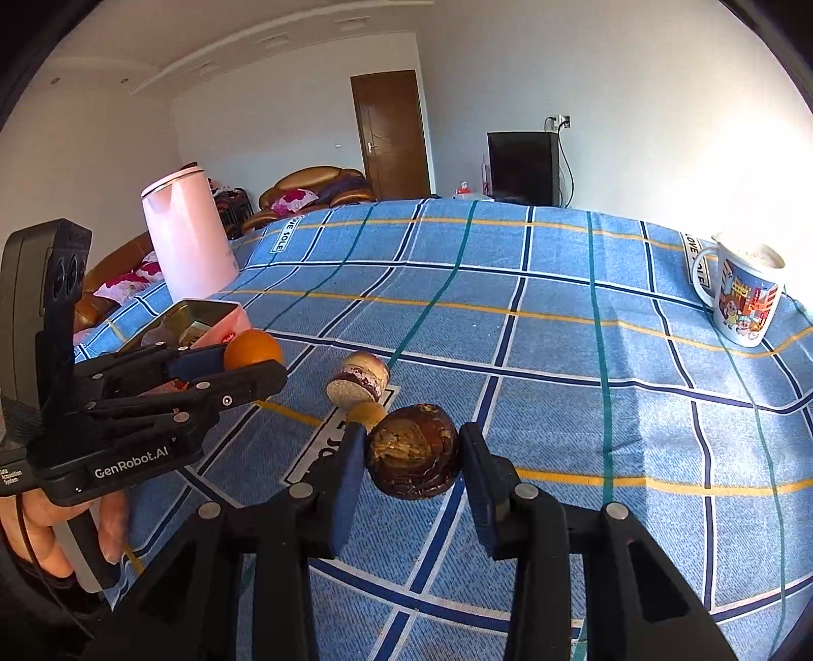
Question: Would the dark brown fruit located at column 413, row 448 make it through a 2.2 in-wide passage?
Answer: Yes.

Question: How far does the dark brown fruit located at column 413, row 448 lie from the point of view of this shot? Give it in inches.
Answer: About 4.1 in.

